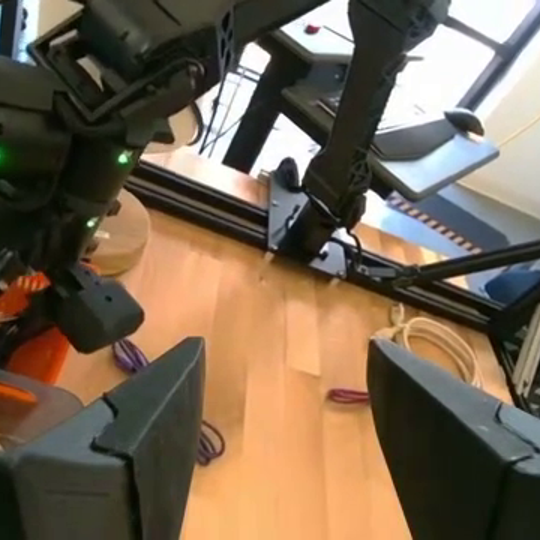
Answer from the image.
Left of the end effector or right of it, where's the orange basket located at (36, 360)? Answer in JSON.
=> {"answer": "left"}
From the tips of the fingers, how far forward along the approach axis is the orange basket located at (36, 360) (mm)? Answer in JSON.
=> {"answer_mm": 285}
